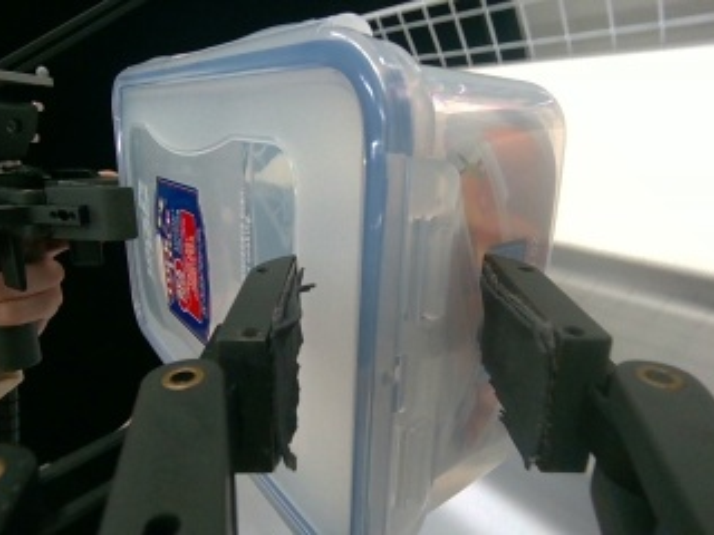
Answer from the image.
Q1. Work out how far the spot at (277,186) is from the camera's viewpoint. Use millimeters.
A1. 128 mm.

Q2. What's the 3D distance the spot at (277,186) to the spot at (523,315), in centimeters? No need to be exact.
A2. 7 cm.

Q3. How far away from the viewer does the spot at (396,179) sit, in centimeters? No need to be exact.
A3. 8 cm.

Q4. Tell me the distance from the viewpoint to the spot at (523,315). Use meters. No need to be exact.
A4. 0.08 m.

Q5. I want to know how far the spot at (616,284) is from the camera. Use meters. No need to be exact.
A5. 0.39 m.

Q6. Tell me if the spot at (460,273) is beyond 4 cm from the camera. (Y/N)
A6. Y.

